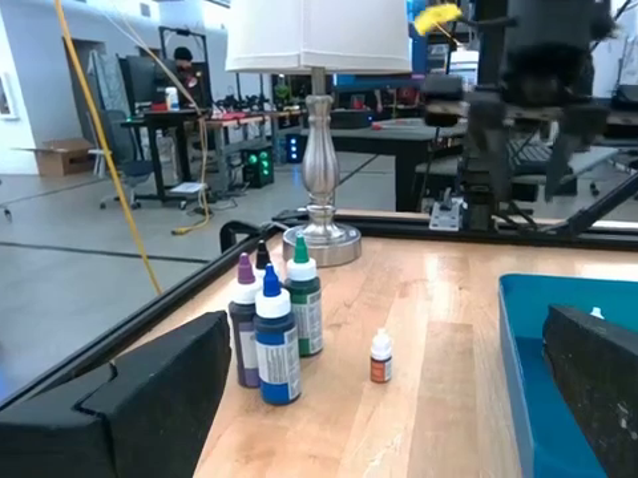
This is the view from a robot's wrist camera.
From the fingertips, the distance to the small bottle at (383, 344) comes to 29 cm.
